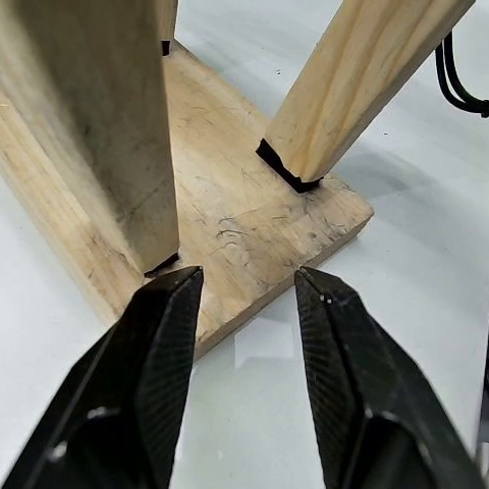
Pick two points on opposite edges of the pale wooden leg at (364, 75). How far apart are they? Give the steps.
Physical span ≈ 4.1 cm
Endpoints: (321, 39), (391, 98)
Apparent span = √((391 − 321)² + (98 − 39)²) = 92 px
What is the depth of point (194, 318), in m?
0.09
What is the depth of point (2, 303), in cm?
12.4
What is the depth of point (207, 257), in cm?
14.2
